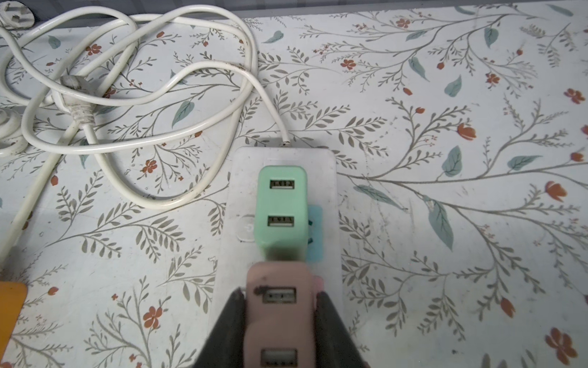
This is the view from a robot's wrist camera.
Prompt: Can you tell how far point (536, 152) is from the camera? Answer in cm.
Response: about 22 cm

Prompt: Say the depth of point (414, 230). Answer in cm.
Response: about 19 cm

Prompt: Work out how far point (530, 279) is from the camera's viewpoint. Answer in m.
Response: about 0.18 m

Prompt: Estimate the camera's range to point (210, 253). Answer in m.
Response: about 0.18 m

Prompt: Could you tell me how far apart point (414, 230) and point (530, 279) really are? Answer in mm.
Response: about 78 mm

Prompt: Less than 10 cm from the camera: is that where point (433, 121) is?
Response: no

